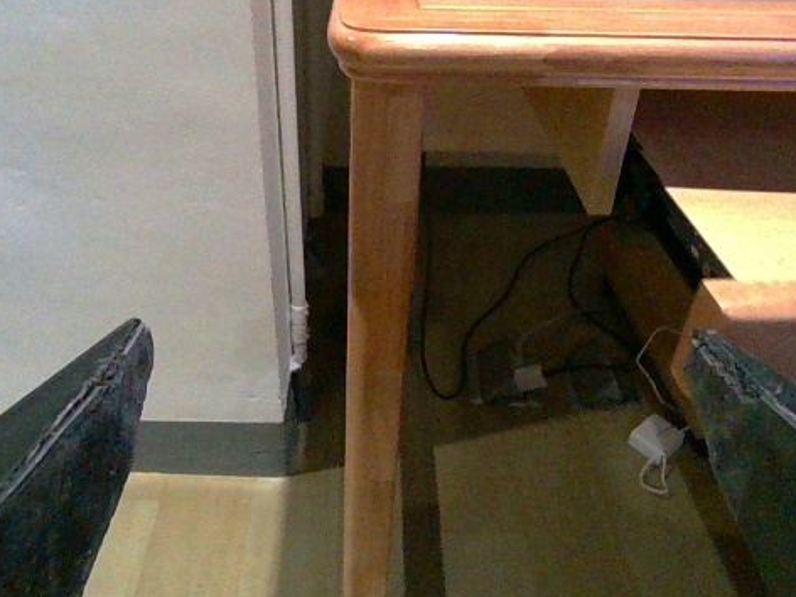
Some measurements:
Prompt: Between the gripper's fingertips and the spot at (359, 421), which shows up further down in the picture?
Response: the spot at (359, 421)

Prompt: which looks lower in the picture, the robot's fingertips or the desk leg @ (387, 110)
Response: the robot's fingertips

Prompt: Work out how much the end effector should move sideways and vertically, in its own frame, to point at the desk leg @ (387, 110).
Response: right: 6mm / down: 56mm

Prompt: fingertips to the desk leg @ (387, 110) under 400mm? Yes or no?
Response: yes

